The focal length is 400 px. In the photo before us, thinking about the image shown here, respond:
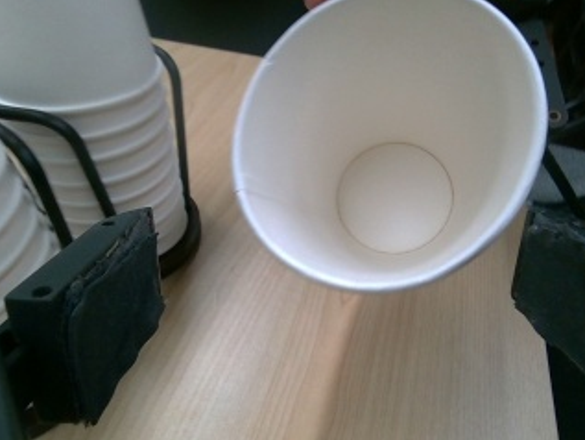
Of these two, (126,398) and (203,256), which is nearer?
(126,398)

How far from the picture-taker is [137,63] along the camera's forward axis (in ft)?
0.656

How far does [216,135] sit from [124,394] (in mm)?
261

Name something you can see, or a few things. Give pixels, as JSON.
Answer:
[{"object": "cup", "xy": [393, 137]}]

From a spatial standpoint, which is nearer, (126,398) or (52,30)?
(52,30)

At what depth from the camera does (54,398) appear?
0.219 ft

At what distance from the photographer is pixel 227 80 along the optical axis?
0.496m

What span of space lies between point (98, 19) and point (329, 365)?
0.212 meters

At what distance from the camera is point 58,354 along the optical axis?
0.209 ft

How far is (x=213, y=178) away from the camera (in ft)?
1.166

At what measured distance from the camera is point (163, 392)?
0.219m

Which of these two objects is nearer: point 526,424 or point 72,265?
point 72,265

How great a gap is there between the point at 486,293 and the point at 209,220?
210 mm

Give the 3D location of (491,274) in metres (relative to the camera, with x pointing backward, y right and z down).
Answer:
(-0.288, 0.145, 0.040)

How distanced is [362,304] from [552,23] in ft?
0.601

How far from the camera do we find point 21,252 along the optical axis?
6.41 inches

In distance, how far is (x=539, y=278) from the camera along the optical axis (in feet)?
0.280

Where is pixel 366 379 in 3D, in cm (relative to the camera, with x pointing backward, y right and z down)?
(-23.0, 4.3, 9.2)
